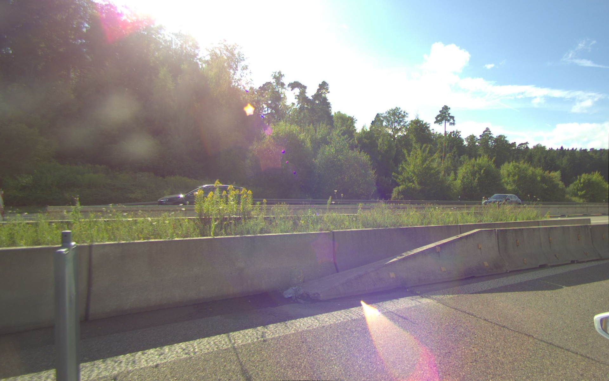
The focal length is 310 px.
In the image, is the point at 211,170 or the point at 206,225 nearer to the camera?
the point at 206,225

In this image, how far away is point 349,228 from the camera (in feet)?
18.6

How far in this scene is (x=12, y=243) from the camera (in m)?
3.65

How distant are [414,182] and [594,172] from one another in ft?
175

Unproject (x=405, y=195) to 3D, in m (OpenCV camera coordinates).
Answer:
(11.68, 0.30, 36.84)

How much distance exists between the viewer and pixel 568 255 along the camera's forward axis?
23.6 ft

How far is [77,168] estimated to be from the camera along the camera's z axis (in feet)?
84.6

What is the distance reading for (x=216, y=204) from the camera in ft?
20.2

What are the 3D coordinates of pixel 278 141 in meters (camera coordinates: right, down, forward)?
(-2.40, -4.12, 26.26)

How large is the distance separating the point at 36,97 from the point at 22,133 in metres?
20.7

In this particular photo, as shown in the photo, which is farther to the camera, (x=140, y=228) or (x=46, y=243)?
(x=140, y=228)

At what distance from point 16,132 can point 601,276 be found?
30.1 m

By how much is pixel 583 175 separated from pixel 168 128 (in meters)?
78.6

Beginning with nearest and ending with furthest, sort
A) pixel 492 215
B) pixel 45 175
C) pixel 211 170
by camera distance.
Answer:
pixel 492 215 < pixel 45 175 < pixel 211 170

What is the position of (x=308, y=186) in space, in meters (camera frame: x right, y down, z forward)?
(0.11, -0.58, 29.53)

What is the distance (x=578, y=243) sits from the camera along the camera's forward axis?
766 centimetres

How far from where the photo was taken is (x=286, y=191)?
3252 centimetres

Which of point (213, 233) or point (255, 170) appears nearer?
point (213, 233)

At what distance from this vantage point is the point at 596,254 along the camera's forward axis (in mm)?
7850

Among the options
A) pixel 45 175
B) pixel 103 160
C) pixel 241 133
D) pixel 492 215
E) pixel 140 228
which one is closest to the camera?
pixel 140 228

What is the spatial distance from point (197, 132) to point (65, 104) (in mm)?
14825

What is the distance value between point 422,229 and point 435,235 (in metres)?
0.46

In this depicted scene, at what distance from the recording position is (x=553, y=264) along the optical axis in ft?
22.0
